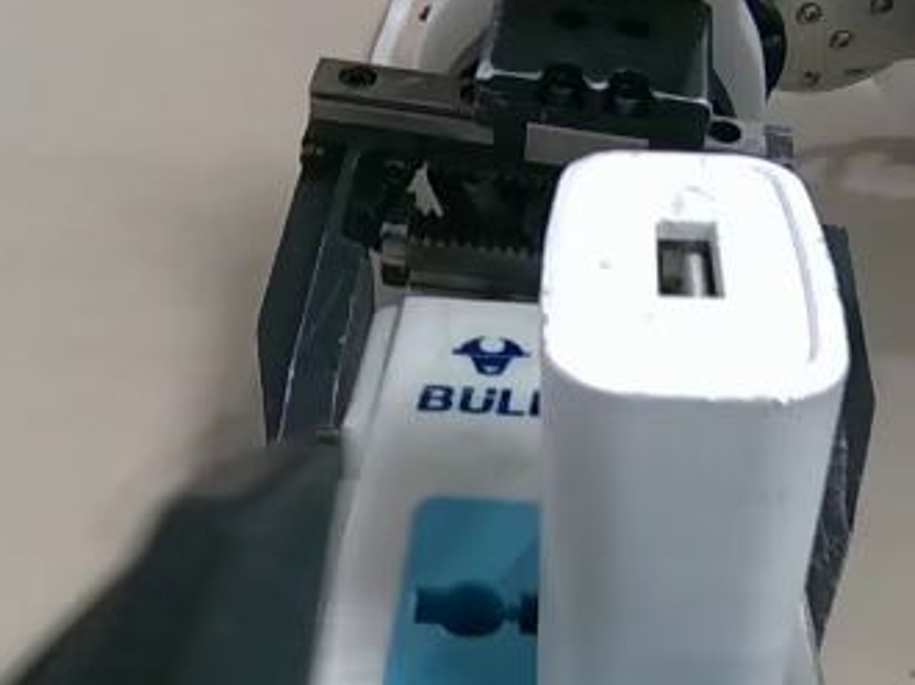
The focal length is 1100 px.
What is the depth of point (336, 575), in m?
0.113
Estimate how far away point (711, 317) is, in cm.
9.1
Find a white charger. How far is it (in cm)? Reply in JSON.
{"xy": [691, 309], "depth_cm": 9.2}
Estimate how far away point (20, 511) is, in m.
0.172
